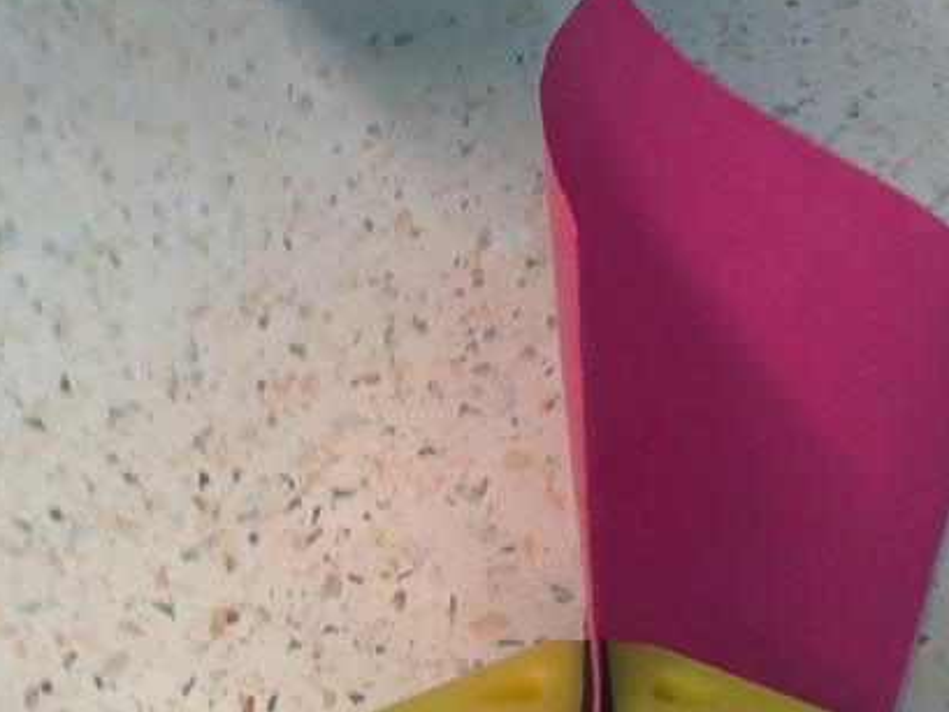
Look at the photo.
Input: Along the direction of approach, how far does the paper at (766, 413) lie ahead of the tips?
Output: Around 2.3 inches to go.
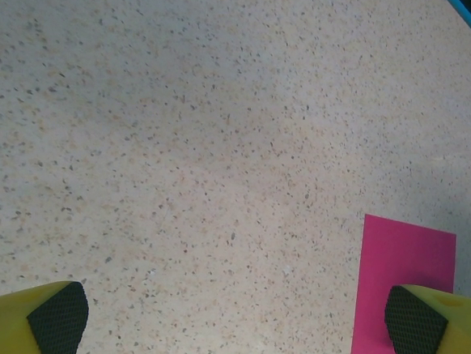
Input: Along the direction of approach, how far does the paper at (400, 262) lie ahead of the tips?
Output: Around 8.4 inches to go.
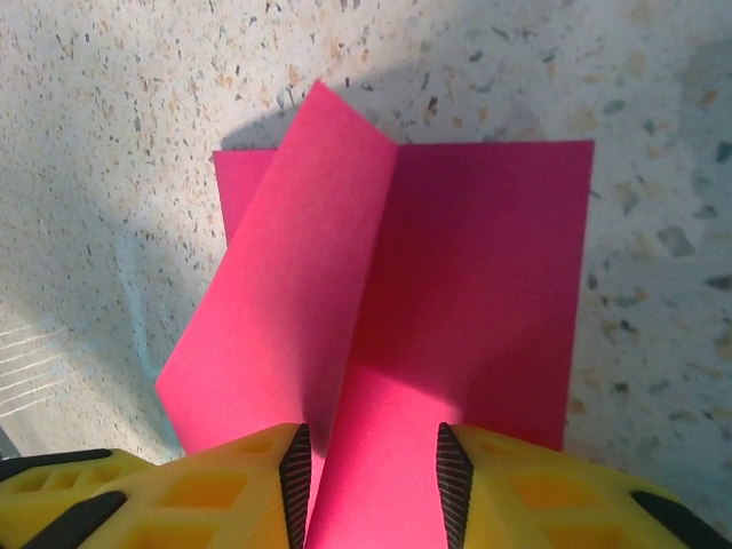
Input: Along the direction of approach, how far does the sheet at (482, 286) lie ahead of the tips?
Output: Around 0.2 inches to go.
